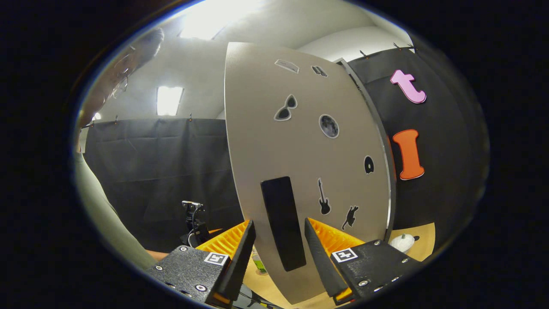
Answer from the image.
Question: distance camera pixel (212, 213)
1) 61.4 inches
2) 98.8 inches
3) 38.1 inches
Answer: 3) 38.1 inches

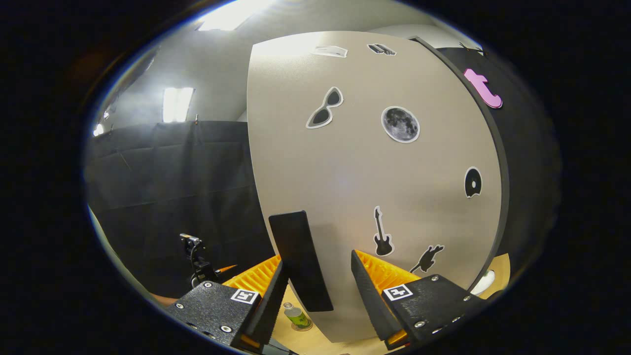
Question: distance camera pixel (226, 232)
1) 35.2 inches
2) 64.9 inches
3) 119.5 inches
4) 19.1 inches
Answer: 1) 35.2 inches

